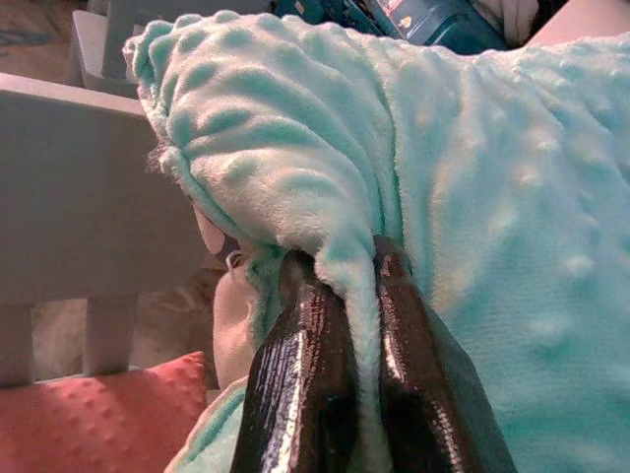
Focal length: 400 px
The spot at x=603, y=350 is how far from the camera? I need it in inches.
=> 3.9 in
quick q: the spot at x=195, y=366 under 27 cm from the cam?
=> No
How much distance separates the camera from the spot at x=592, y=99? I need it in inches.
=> 6.3 in
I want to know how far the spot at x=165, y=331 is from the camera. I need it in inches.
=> 34.6 in
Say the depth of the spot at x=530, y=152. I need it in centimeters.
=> 13.2 cm
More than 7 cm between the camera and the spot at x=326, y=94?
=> Yes
